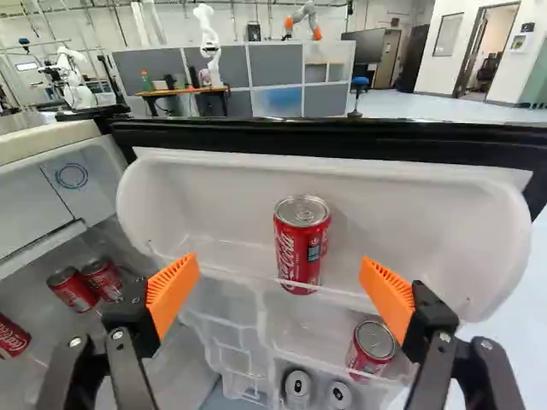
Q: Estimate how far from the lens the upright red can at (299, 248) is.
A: 0.190 metres.
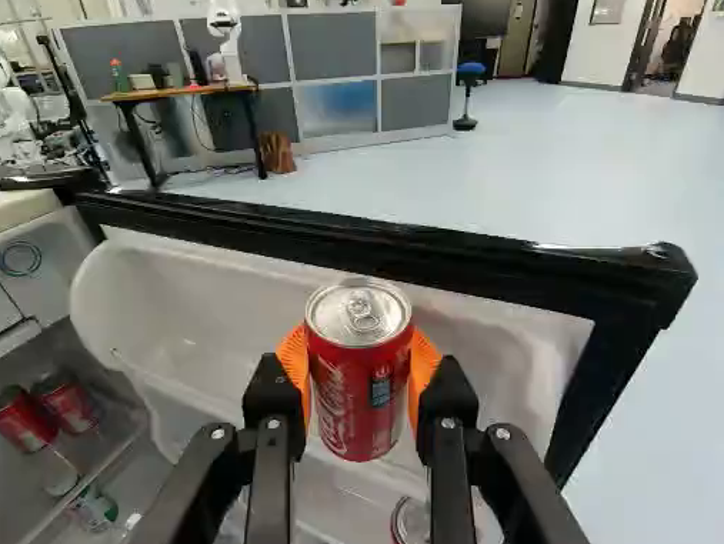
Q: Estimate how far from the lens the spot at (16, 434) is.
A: 0.492 metres.
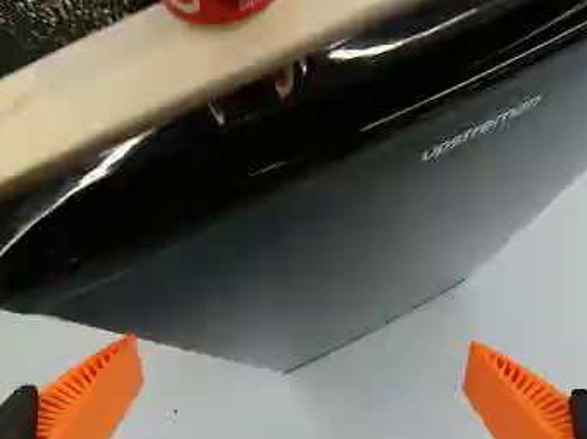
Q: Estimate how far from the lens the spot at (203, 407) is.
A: 0.843 metres.
